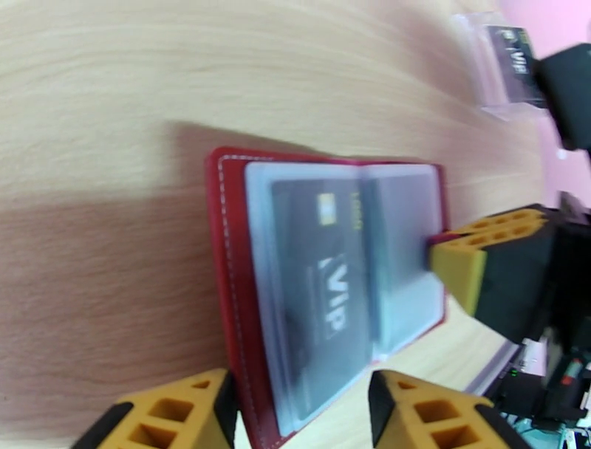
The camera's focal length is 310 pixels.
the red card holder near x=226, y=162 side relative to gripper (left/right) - Left.
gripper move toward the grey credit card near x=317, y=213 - Right: 0.005 m, up: 0.039 m, forward: 0.043 m.
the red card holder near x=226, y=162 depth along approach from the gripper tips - 0.028 m.
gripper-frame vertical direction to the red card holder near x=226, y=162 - Up.
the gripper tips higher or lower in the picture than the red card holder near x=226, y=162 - Lower.
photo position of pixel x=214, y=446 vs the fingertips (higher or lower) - Lower.
